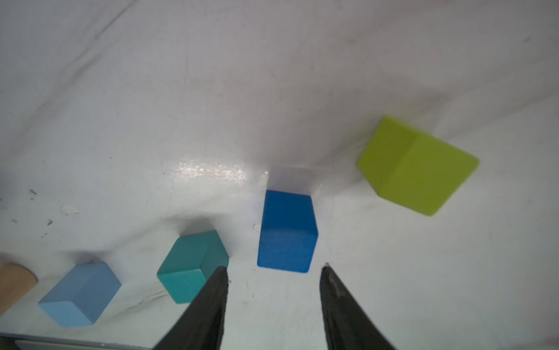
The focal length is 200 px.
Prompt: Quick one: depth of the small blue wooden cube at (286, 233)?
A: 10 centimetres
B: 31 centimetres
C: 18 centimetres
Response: A

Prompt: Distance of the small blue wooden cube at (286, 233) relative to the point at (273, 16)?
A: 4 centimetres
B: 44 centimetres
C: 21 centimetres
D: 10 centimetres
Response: D

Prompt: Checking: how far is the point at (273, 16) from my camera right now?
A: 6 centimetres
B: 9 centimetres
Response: B

